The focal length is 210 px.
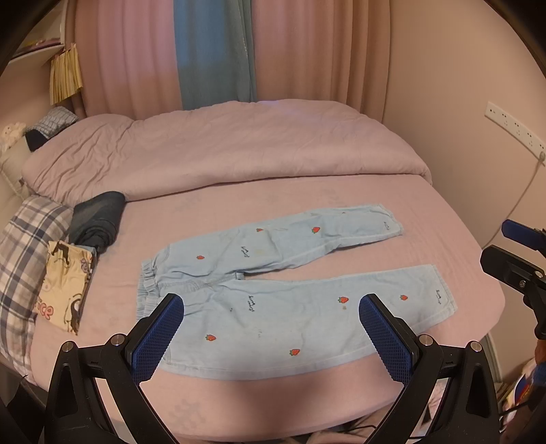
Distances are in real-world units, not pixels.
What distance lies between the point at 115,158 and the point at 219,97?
29.04 inches

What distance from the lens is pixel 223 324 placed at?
0.34 meters

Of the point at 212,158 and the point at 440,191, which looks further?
the point at 440,191

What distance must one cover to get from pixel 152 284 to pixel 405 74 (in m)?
1.65

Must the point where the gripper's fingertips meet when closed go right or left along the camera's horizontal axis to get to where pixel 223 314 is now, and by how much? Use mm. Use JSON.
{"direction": "left", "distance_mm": 89}

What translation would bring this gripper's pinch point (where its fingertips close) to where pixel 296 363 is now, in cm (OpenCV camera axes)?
(3.9, 18.1, 16.3)

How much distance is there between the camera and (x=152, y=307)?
357mm

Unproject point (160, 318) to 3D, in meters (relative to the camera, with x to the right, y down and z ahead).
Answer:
(-0.052, 0.040, 0.082)

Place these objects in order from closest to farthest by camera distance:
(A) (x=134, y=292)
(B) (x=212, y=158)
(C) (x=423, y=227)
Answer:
(A) (x=134, y=292), (C) (x=423, y=227), (B) (x=212, y=158)

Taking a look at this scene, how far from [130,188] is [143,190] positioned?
0.191 ft

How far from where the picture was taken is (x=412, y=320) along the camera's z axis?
322mm

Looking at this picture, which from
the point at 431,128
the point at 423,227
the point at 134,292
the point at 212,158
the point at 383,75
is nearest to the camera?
the point at 134,292

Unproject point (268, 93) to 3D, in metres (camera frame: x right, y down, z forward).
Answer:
(-0.026, -0.876, 1.117)

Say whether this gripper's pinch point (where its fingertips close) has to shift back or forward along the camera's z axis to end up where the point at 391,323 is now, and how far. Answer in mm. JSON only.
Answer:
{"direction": "back", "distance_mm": 55}

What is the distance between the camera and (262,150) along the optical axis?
0.65 metres

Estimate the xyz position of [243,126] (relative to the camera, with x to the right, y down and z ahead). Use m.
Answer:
(-0.128, -0.457, 0.824)

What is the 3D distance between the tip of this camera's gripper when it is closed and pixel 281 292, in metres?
0.27

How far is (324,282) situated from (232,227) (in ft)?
0.86

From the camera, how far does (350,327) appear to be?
0.33 metres

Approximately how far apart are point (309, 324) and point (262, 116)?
3.013ft

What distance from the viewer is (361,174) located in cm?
67.8

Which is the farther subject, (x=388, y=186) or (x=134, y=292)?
(x=388, y=186)

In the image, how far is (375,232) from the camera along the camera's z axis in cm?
47.5

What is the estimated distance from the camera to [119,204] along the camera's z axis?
545 mm

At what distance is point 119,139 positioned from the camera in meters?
0.82

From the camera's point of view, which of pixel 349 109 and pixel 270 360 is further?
pixel 349 109

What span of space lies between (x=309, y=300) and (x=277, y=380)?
16.0 cm
